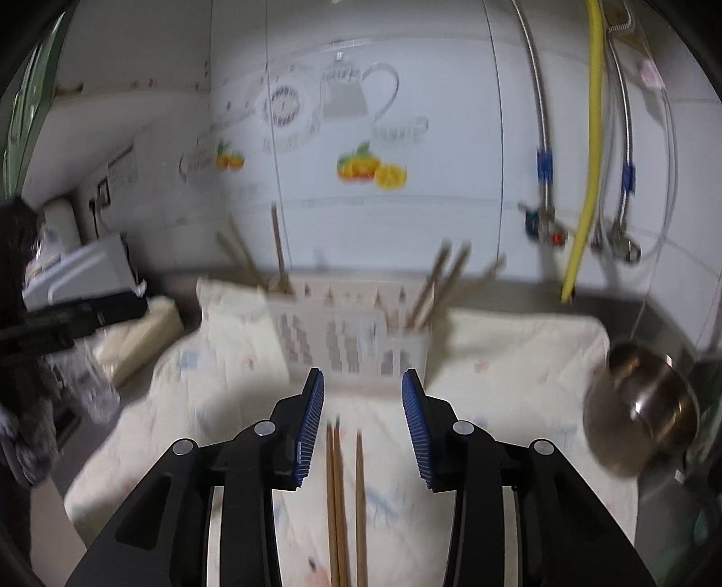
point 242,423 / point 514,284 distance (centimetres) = 42.5
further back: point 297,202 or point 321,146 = point 297,202
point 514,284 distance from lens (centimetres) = 36.1
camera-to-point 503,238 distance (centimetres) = 35.1
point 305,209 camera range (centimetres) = 40.9
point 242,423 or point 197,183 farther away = point 197,183
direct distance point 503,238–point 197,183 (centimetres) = 53.7
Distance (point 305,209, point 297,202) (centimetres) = 1.6
